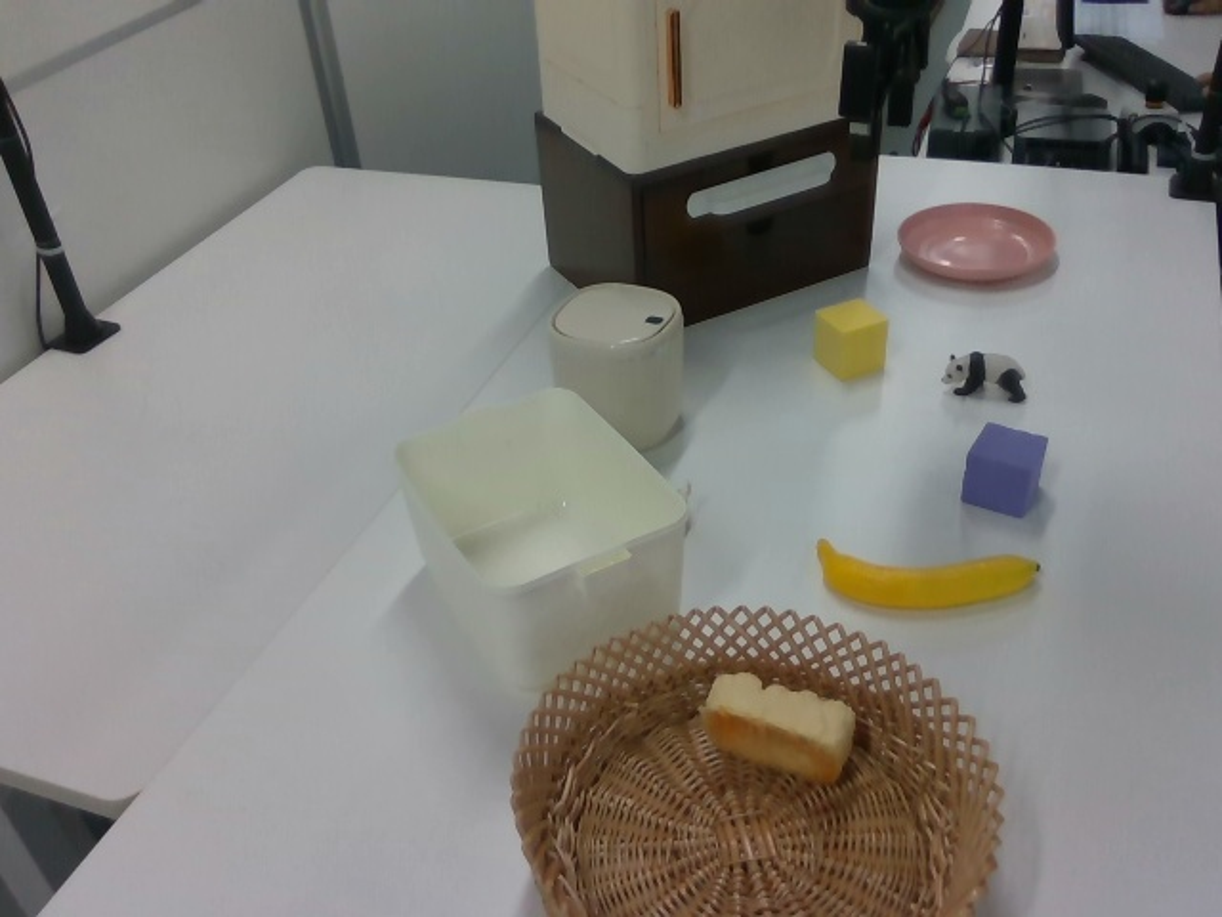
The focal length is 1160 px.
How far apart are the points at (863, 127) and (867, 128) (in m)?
0.004
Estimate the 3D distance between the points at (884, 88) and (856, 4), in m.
0.072
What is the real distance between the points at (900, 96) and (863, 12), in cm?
12.4
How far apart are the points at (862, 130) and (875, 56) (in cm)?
6.9
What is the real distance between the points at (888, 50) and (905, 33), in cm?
4.0
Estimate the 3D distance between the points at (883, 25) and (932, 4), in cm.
4.5
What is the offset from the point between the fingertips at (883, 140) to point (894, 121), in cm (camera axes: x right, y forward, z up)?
1.8, 3.0, 2.6
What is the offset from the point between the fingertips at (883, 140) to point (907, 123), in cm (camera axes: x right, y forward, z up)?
2.8, 2.4, 2.2
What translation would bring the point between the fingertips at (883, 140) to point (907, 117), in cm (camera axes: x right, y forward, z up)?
2.8, 2.1, 2.7
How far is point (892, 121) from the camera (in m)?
1.078
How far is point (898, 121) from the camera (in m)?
1.075
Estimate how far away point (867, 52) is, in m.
0.941
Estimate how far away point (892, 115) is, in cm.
107.5
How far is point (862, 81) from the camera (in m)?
0.953
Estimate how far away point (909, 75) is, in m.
1.042
